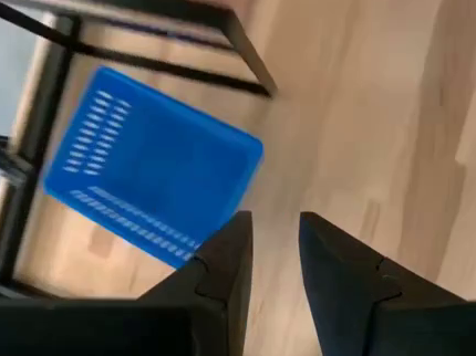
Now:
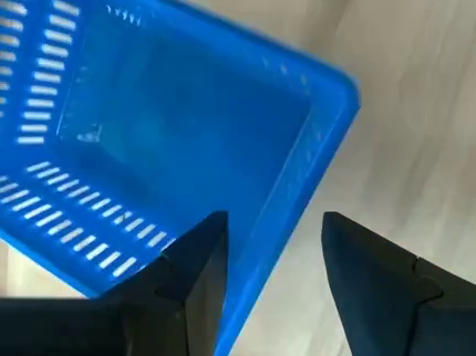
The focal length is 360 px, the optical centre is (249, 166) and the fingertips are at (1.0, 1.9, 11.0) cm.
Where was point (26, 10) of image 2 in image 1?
[106, 104]
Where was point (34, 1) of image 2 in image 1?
[112, 100]
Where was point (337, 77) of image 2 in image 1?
[253, 140]
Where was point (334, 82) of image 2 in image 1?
[251, 142]
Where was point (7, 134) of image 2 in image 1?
[82, 167]
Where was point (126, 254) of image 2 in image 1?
[149, 231]
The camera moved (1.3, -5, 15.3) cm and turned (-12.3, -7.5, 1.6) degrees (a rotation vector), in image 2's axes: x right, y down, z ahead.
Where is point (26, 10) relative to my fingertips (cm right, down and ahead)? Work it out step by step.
Same point in image 1: (106, 104)
Lens distortion: small
Without the rotation = (106, 104) rotated by (12.3, 7.5, -1.6) degrees = (149, 28)
Parallax in x = 149 - 26 = 123 px
Pixels from centre = 149 - 249 = -100 px
Depth = (focal length * move right - pixels from centre * move ahead) / parallax = (360 * 1.3 - (-100) * 15.3) / 123 = (468 - (-1530)) / 123 = 1998 / 123 = 16.2 cm
Right of the camera ~ -10.2 cm
Down from the camera ~ -7.2 cm
From the fingertips = (right, down, depth) - fingertips = (-10.2, -7.2, 16.2) - (1.0, 1.9, 11.0) = (-11.2, -9.1, 5.2) cm
If I closed now, would that point be between the fingertips? no
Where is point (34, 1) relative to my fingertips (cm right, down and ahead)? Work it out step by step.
Same point in image 1: (112, 100)
Lens distortion: small
Without the rotation = (112, 100) rotated by (12.3, 7.5, -1.6) degrees = (154, 23)
Parallax in x = 154 - 34 = 120 px
Pixels from centre = 154 - 249 = -95 px
Depth = (focal length * move right - pixels from centre * move ahead) / parallax = (360 * 1.3 - (-95) * 15.3) / 120 = (468 - (-1453.5)) / 120 = 1921.5 / 120 = 16.0 cm
Right of the camera ~ -9.7 cm
Down from the camera ~ -7.5 cm
From the fingertips = (right, down, depth) - fingertips = (-9.7, -7.5, 16.0) - (1.0, 1.9, 11.0) = (-10.7, -9.4, 5.0) cm
If I closed now, would that point be between the fingertips? no
